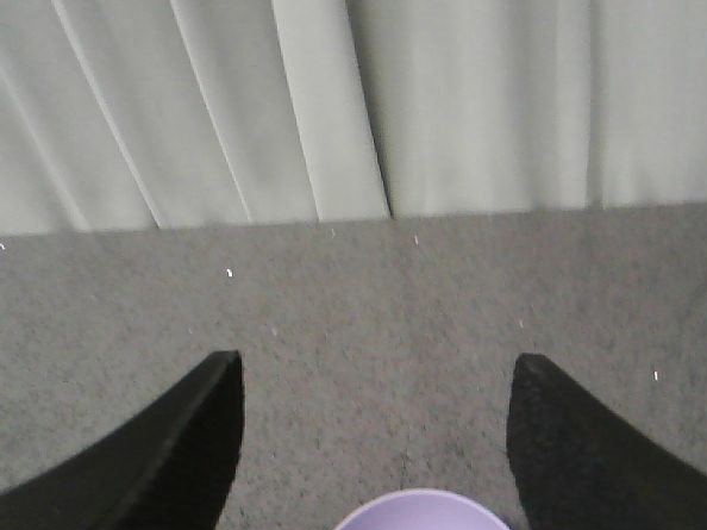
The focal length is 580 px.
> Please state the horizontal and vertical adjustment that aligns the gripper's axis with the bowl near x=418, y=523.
2.6 centimetres to the right; 23.0 centimetres down.
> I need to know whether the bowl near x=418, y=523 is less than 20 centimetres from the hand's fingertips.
No.
